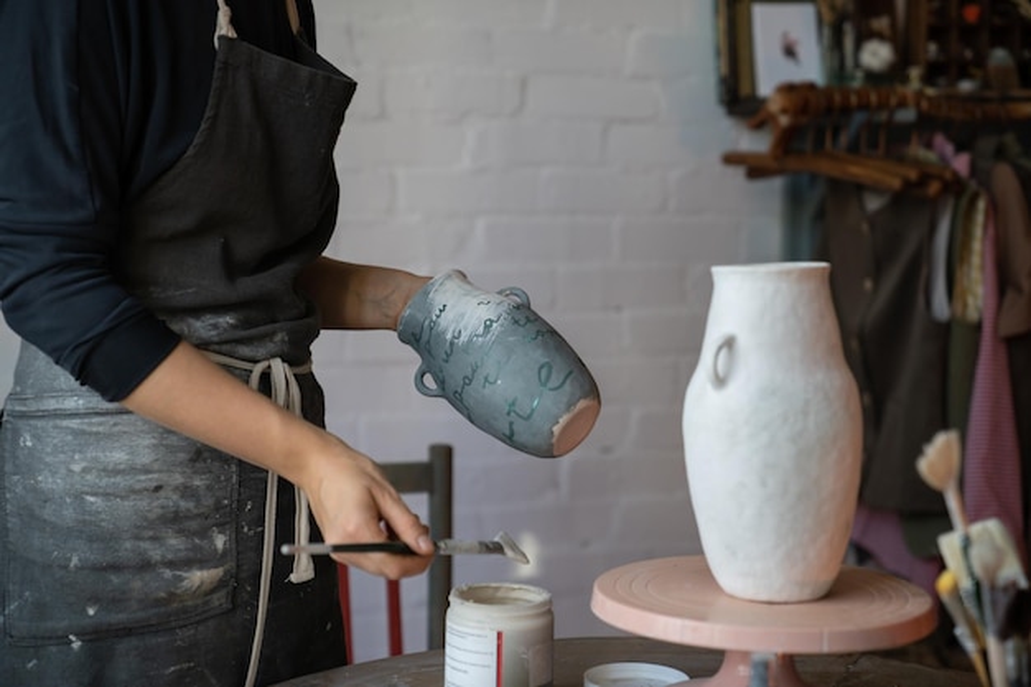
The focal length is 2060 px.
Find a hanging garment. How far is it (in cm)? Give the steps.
Position in the image: (993, 401)
Edge pixels: (993, 167), (1020, 546)
Apparent size = √((1020 − 993)² + (546 − 167)²) = 380 px
Physical size ≈ 61.8 cm
Depth = focal length × physical size / apparent size = 2060 × 61.8 / 380 = 335.0 cm
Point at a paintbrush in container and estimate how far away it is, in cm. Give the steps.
Position in the image: (949, 486)
Edge pixels: (937, 432), (975, 618)
Apparent size = √((975 − 937)² + (618 − 432)²) = 190 px
Physical size ≈ 14.1 cm
Depth = focal length × physical size / apparent size = 2060 × 14.1 / 190 = 152.9 cm
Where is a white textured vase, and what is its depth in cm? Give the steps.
Position in the image: (773, 434)
Edge pixels: (769, 266), (779, 602)
Apparent size = √((779 − 769)² + (602 − 266)²) = 336 px
Physical size ≈ 30.1 cm
Depth = focal length × physical size / apparent size = 2060 × 30.1 / 336 = 184.5 cm
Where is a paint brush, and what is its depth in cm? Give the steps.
Position in the image: (442, 549)
Edge pixels: (280, 549), (521, 549)
Apparent size = 521 − 280 = 241 px
Physical size ≈ 22.4 cm
Depth = focal length × physical size / apparent size = 2060 × 22.4 / 241 = 191.5 cm
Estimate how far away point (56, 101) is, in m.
1.906
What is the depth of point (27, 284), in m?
1.898
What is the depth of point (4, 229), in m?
1.909
